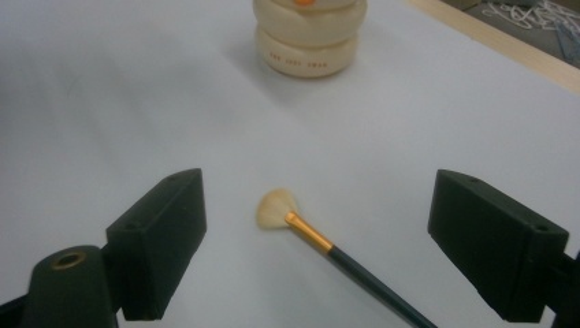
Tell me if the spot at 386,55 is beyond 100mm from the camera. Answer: yep
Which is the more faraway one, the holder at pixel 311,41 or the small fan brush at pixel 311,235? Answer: the holder
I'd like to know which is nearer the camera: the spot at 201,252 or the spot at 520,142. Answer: the spot at 201,252
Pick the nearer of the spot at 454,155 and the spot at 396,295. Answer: the spot at 396,295
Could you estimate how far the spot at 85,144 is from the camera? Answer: 225mm
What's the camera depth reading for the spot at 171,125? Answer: 241mm
